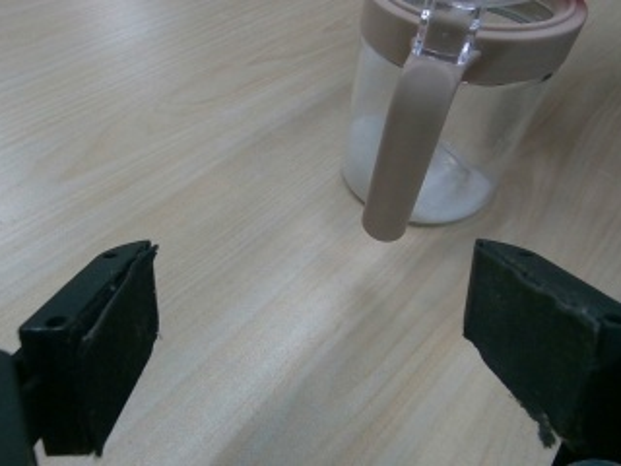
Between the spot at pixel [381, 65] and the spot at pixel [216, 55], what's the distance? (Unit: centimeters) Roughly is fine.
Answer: 19
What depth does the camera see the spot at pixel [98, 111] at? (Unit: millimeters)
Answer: 259
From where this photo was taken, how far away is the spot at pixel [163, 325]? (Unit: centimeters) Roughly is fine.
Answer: 17
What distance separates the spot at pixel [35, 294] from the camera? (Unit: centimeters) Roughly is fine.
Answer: 17
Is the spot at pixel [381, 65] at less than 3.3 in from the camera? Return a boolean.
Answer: false
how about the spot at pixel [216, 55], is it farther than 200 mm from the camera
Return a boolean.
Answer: true
